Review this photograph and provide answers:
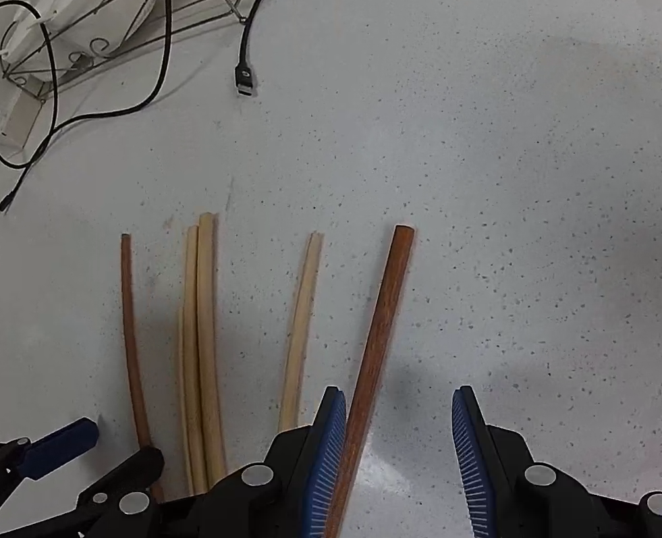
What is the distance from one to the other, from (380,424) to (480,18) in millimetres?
204

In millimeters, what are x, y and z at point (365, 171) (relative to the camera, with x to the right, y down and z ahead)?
(14, -43, 180)

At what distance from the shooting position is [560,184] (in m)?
0.146

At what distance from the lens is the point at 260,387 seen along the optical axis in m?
0.173

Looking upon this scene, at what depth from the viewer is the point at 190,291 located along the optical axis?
0.647 ft

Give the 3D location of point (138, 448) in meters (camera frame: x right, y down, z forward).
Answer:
(-0.109, 0.094, 0.194)

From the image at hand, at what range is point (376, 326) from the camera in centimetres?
15.5

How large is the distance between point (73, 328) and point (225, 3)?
0.256 metres

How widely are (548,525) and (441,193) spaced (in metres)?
0.134

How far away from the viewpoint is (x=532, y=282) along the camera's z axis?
0.141m

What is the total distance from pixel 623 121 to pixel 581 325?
95mm

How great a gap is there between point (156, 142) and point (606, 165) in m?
0.254

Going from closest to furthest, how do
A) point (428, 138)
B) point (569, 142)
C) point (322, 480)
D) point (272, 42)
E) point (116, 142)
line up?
point (322, 480), point (569, 142), point (428, 138), point (272, 42), point (116, 142)

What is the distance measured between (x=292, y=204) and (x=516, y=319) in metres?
0.110

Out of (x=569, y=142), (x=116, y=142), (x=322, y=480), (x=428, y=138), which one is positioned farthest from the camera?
(x=116, y=142)

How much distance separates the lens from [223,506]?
0.067 metres

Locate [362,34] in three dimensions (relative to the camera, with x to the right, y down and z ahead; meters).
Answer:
(0.013, -0.131, 0.205)

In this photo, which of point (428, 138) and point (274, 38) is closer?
point (428, 138)

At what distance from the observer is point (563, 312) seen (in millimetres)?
134

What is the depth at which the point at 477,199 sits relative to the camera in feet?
0.517

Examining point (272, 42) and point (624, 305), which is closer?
point (624, 305)

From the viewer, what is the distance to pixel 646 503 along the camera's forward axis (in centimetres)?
5.2

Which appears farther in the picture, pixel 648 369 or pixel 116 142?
pixel 116 142
